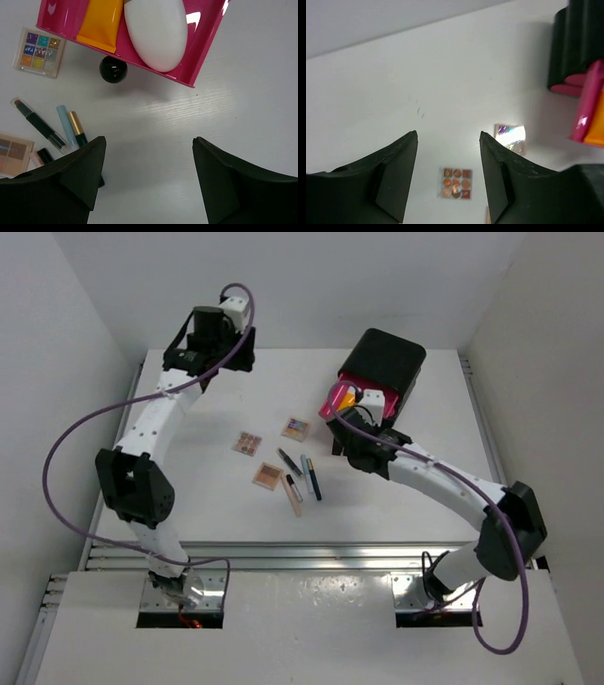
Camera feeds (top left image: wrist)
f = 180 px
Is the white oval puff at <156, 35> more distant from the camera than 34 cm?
no
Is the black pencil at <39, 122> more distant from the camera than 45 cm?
no
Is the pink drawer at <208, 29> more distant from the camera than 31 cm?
no
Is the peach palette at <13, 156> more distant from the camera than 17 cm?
yes
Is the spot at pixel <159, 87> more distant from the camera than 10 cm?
yes
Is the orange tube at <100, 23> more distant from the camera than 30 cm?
no
